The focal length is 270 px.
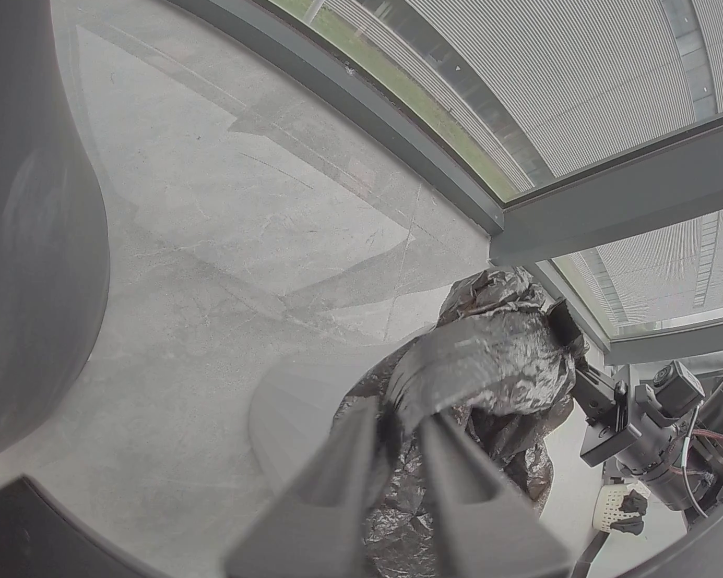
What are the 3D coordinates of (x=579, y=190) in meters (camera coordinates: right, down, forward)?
(0.470, -0.207, 0.450)

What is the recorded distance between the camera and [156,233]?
267 millimetres

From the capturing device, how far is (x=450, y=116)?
1.496ft

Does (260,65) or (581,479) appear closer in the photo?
(260,65)

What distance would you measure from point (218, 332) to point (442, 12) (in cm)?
55.0

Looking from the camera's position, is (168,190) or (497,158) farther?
(497,158)

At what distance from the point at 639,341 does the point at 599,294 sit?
741mm

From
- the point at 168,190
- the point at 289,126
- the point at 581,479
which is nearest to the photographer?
the point at 168,190

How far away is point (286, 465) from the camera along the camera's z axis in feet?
1.002

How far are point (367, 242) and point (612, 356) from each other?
70.70 inches

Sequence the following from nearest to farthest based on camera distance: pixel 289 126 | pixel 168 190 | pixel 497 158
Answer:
pixel 168 190 < pixel 289 126 < pixel 497 158

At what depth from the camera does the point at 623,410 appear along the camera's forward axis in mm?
139

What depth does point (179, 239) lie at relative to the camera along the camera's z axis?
282 mm

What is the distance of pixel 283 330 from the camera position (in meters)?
0.339

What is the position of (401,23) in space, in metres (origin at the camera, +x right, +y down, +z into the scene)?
(0.053, -0.427, 0.312)

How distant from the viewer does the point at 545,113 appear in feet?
1.223

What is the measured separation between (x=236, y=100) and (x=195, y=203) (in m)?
0.175

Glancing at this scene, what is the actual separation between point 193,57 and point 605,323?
1.836 meters

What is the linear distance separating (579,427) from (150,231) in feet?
4.911

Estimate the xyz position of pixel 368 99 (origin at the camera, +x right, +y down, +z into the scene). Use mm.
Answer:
(5, -337, 417)

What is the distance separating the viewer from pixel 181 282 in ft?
0.918

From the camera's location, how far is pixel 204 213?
0.985ft

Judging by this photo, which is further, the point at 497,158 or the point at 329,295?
the point at 497,158
